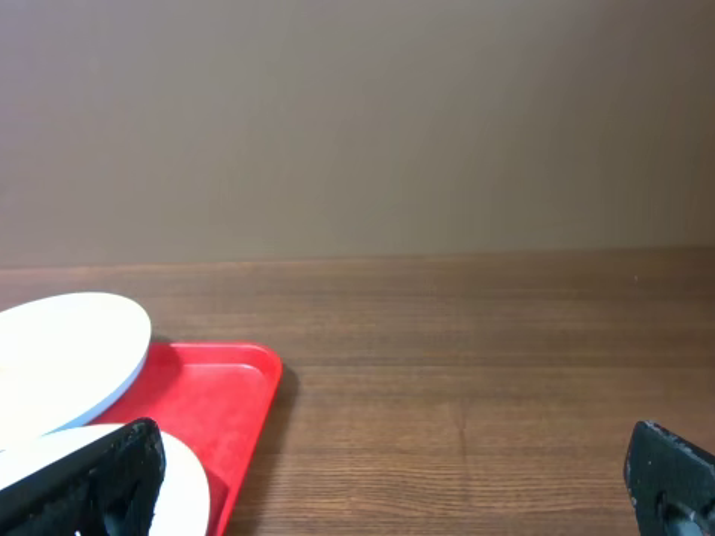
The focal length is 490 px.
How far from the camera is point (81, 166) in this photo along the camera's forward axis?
60.4 centimetres

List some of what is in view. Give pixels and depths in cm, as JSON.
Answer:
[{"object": "plate", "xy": [27, 365], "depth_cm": 43.8}]

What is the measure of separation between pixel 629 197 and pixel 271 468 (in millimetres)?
525

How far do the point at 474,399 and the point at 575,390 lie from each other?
83 millimetres

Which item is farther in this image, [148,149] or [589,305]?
[148,149]

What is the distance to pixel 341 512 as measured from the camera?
0.294 metres

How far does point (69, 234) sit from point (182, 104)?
0.770 ft

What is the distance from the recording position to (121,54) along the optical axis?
0.546 metres

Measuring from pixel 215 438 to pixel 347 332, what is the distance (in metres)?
0.162

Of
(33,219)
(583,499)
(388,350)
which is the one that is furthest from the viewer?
(33,219)

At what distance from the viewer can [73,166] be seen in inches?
23.78

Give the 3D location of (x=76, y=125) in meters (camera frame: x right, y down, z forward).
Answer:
(-0.324, -0.165, 0.582)

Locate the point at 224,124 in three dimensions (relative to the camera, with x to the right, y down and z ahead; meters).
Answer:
(-0.153, -0.167, 0.573)

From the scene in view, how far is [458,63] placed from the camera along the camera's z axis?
531mm

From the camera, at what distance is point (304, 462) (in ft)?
1.090

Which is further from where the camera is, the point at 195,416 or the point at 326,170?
the point at 326,170

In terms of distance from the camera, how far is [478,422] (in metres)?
0.352

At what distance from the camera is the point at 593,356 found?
1.352 feet
